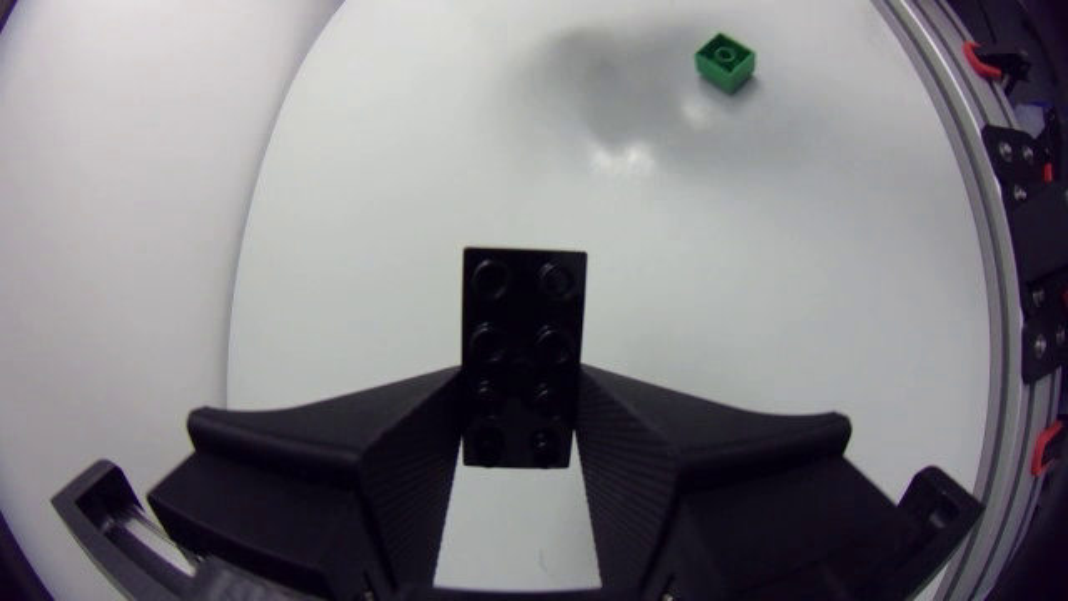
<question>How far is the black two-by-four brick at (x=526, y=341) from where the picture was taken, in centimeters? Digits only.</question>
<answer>9.9</answer>
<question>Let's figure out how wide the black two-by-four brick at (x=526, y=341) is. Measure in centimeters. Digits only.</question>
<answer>3.1</answer>
